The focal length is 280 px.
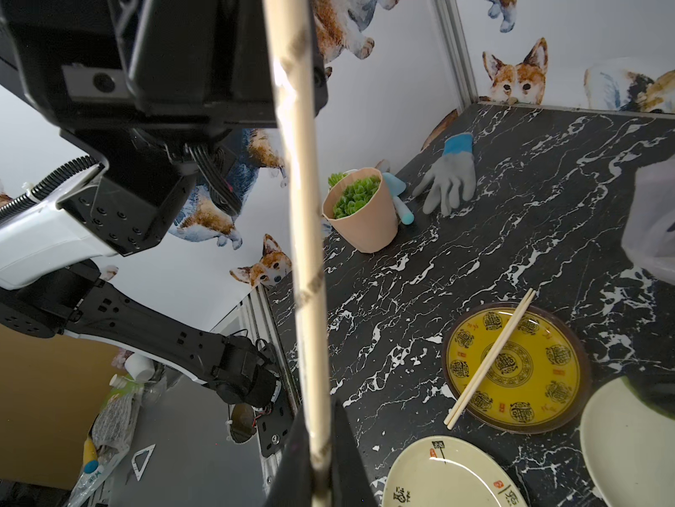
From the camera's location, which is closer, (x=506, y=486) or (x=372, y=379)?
(x=506, y=486)

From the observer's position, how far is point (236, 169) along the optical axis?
2.073 feet

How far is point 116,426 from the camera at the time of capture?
2.123 ft

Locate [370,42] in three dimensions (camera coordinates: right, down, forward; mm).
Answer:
(69, -427, 625)

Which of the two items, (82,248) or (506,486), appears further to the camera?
(506,486)

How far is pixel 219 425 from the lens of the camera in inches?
22.06

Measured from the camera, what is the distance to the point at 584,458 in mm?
272

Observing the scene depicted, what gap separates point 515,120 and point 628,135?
0.646 feet

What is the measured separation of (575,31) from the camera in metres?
0.503

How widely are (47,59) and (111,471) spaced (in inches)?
33.35

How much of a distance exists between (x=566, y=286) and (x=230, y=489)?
58.8 cm

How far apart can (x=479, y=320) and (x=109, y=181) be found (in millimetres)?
435

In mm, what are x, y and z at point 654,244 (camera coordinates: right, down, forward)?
(222, -6, 210)

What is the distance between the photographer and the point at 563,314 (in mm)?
366

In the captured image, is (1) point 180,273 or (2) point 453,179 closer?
(2) point 453,179

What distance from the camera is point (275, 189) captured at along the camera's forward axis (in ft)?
2.252

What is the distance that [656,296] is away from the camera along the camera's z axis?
0.330 metres
